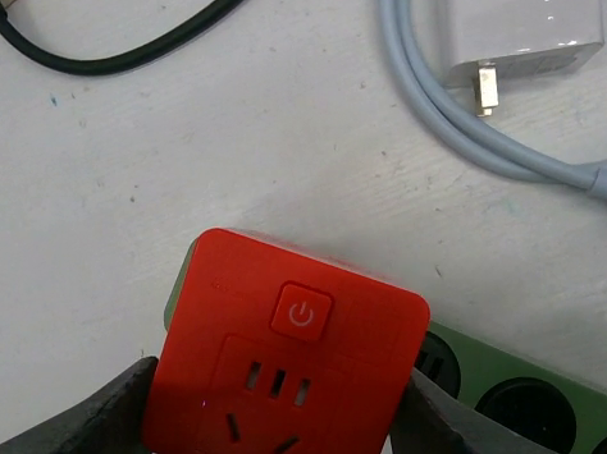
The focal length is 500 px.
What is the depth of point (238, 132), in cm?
22.7
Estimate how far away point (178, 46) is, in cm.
22.9
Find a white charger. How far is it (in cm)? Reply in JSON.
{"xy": [509, 24], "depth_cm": 18.2}
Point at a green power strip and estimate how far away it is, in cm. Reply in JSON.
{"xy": [560, 413], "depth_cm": 17.5}
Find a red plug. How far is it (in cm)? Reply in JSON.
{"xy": [290, 353], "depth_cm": 11.7}
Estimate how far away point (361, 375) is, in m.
0.117
